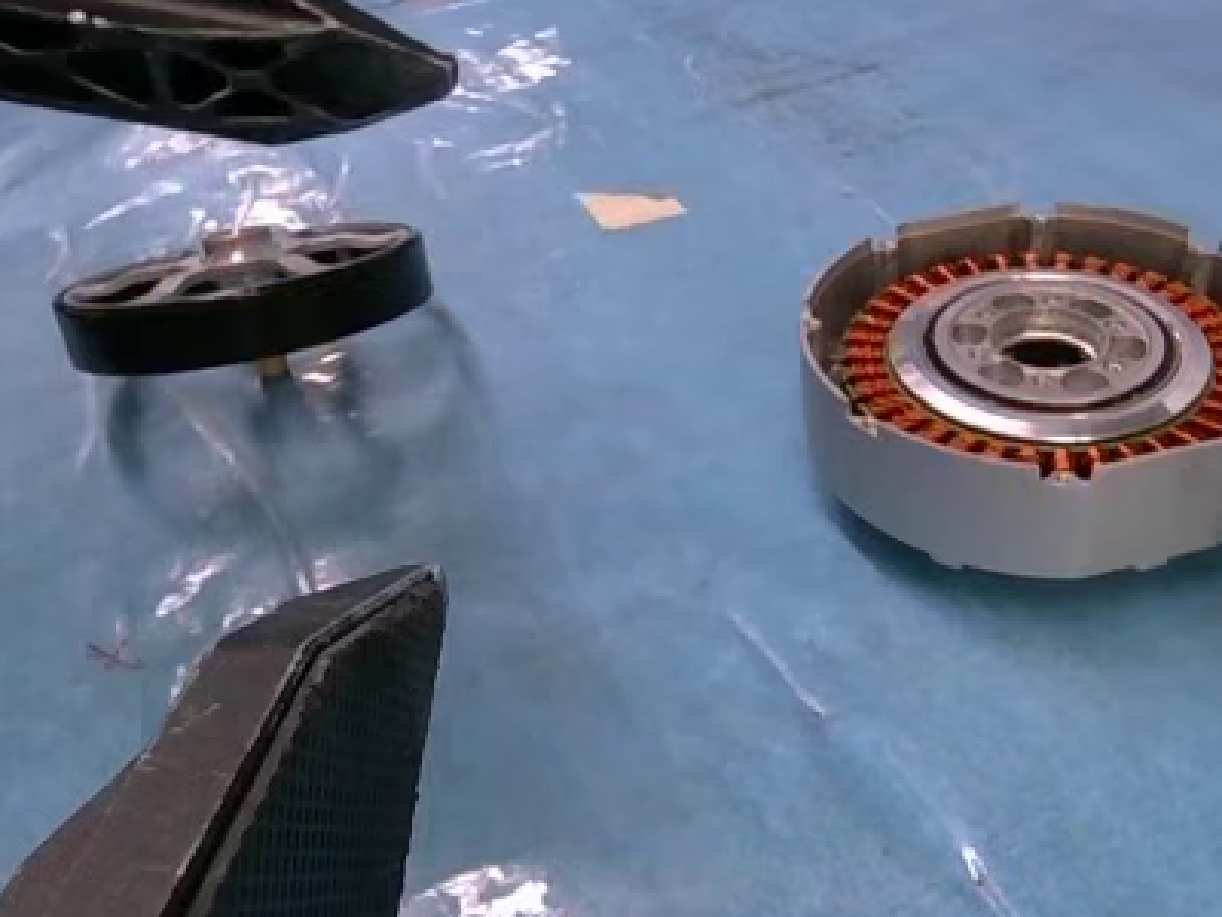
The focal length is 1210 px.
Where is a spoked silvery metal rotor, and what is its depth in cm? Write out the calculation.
Location: (255, 294)
Edge pixels: (56, 312), (431, 291)
Size in the image = sqrt((431 - 56)^2 + (312 - 291)^2) = 376 px
Physical size ≈ 7.4 cm
Distance = focal length * physical size / size in the image = 1210 * 7.4 / 376 = 23.8 cm
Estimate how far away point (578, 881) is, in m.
0.167
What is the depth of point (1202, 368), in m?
0.201
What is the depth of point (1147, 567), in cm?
19.3
